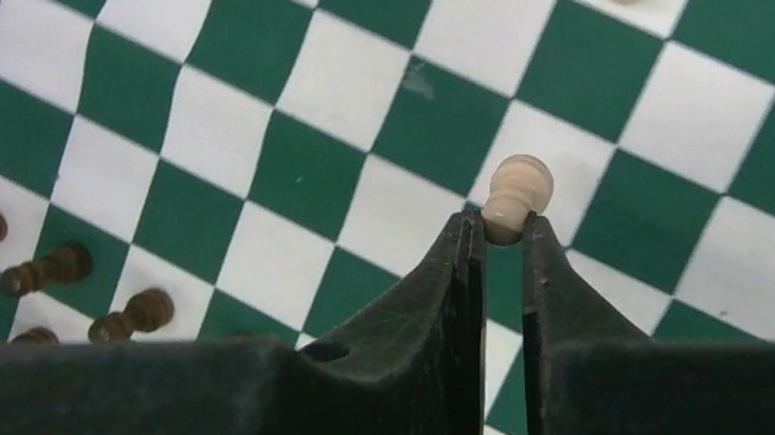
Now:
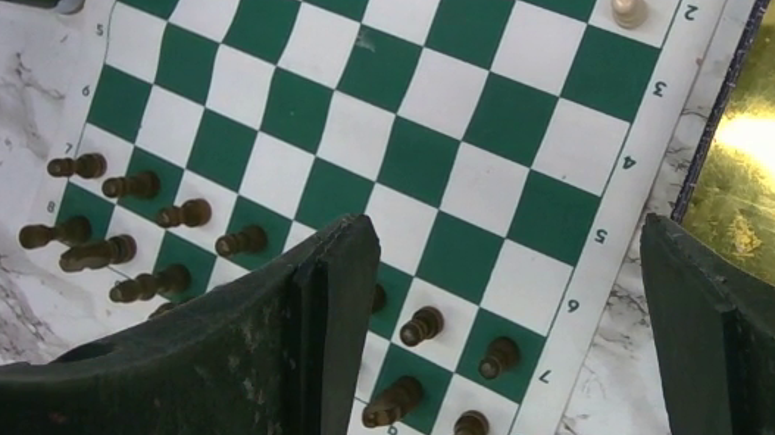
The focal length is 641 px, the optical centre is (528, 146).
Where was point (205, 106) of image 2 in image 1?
[160, 156]
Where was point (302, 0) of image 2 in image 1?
[315, 8]
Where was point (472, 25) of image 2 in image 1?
[593, 74]
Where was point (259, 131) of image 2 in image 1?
[247, 201]
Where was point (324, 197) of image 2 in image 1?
[347, 303]
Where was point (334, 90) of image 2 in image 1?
[367, 153]
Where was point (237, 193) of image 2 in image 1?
[213, 285]
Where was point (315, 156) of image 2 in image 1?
[335, 245]
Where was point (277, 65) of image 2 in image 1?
[275, 106]
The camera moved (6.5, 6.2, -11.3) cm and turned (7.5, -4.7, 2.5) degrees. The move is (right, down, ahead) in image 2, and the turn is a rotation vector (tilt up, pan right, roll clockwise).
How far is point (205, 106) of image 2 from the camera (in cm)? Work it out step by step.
In image 1: (160, 156)
Lens distortion: small
Corrected for the turn = (160, 156) rotated by (-7.5, 4.7, -2.5) degrees = (226, 253)
Shift in y = 253 − 106 = 147 px
Pixels from centre = 253 − 146 = 107 px
Depth = (focal length × move down − pixels from centre × move ahead) / shift = (641 × 6.2 − 107 × (-11.3)) / 147 = (3974.2 − (-1209.1)) / 147 = 5183.3 / 147 = 35.3 cm
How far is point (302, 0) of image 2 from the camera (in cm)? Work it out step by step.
In image 1: (315, 8)
Lens distortion: small
Corrected for the turn = (315, 8) rotated by (-7.5, 4.7, -2.5) degrees = (372, 104)
Shift in y = 104 − 0 = 104 px
Pixels from centre = 104 − 146 = -42 px
Depth = (focal length × move down − pixels from centre × move ahead) / shift = (641 × 6.2 − (-42) × (-11.3)) / 104 = (3974.2 − 474.6) / 104 = 3499.6 / 104 = 33.6 cm
